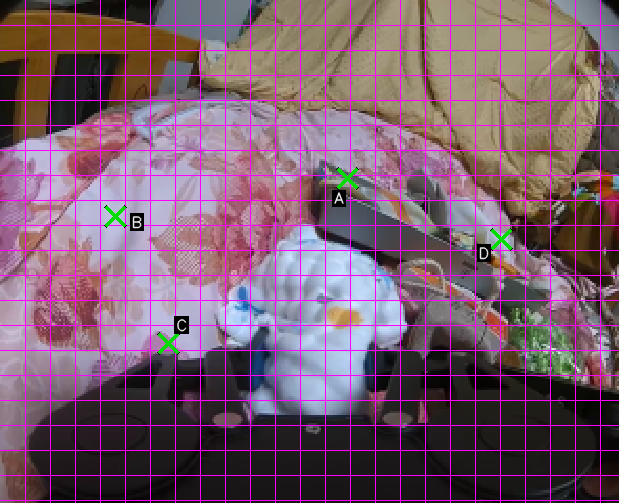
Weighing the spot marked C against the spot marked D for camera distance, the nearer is the spot marked C.
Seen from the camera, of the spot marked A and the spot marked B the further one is the spot marked A.
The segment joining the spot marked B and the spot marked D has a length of 40.3 centimeters.
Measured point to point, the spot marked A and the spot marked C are 41.9 centimeters apart.
